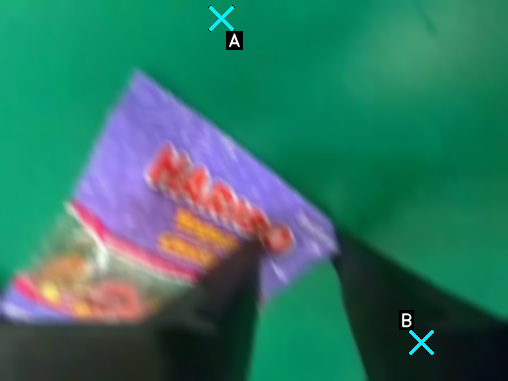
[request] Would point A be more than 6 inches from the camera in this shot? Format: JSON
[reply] {"result": false}
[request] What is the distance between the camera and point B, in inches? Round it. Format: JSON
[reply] {"result_in": 2}
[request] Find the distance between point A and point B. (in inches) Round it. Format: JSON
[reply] {"result_in": 3}
